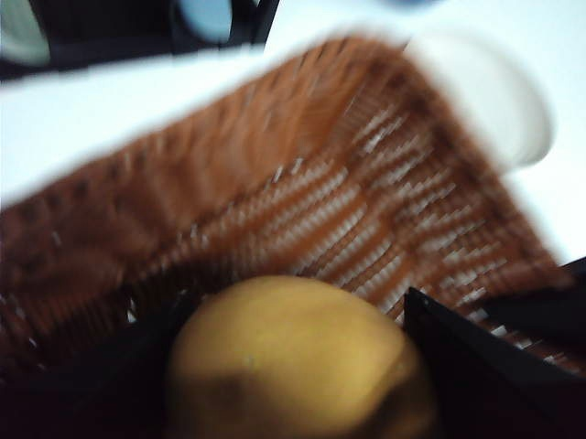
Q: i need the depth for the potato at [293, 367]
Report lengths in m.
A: About 0.105 m.
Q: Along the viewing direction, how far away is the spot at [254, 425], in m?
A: 0.100 m or so.
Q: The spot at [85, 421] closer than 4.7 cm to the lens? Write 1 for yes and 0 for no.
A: 0
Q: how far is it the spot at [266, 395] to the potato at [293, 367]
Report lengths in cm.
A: Estimated: 0.9 cm.
